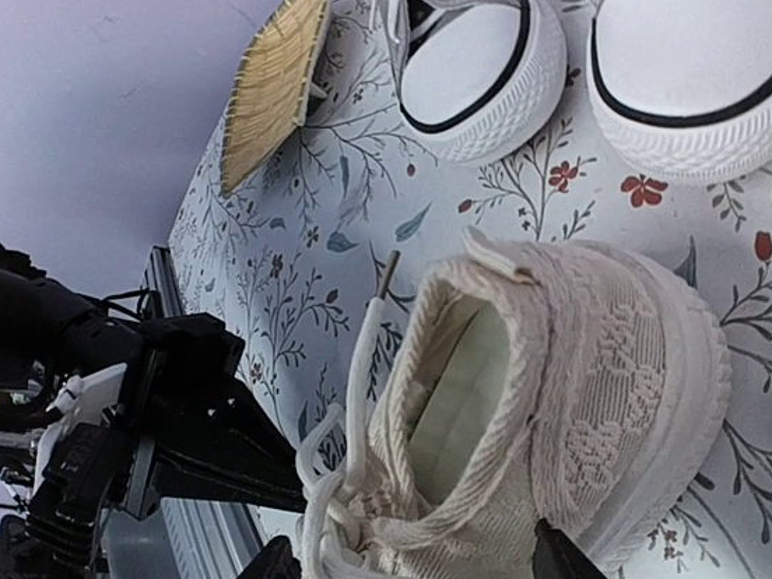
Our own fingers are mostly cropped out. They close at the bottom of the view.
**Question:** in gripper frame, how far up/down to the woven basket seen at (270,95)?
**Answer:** Up by 10.0 centimeters.

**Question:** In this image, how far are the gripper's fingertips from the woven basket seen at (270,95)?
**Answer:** 42.3 centimeters.

